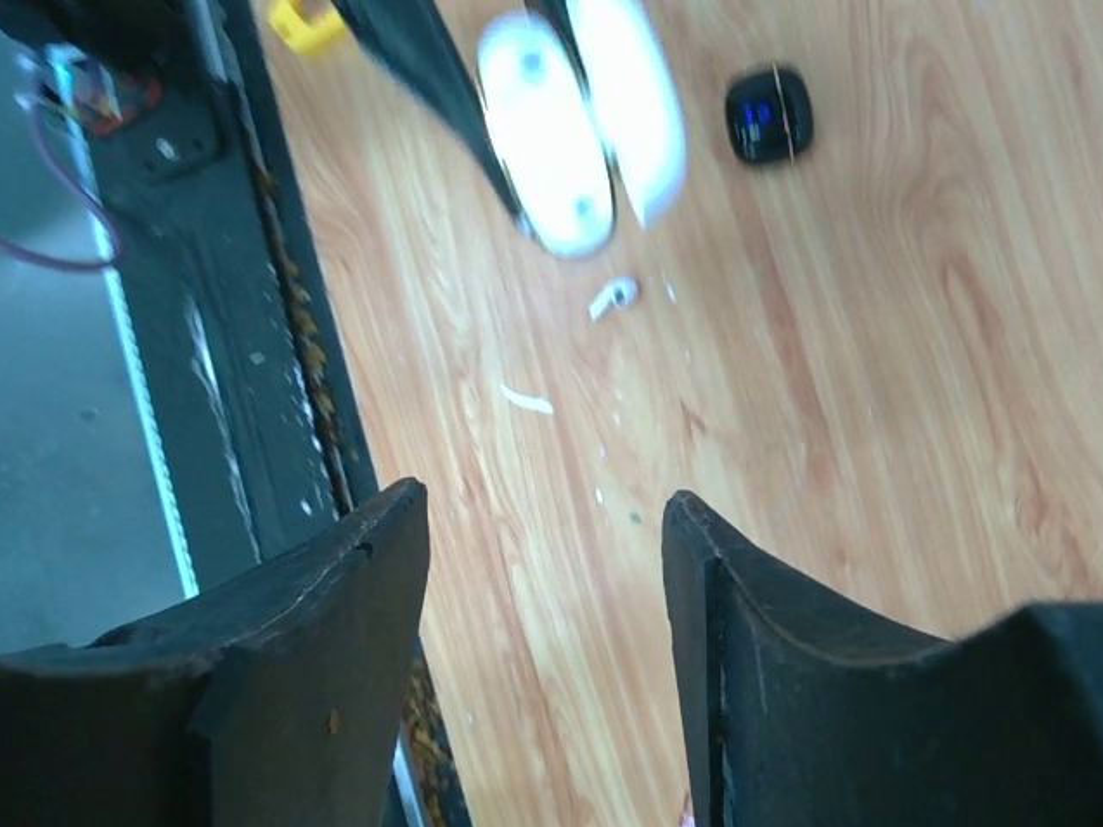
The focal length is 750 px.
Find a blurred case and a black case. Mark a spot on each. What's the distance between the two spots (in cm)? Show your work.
Blurred case: pixel (548, 139), depth ~ 16.5 cm
Black case: pixel (766, 115), depth ~ 39.6 cm
Offset across the image ~ 14.7 cm
Depth offset = 39.6 - 16.5 = 23.1 cm
Straight-line distance = sqrt(offset across the image**2 + depth offset**2) = sqrt(14.7**2 + 23.1**2) = 27.4 cm
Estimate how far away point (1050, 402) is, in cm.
38.6
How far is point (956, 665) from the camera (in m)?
0.040
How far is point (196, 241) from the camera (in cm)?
50.3
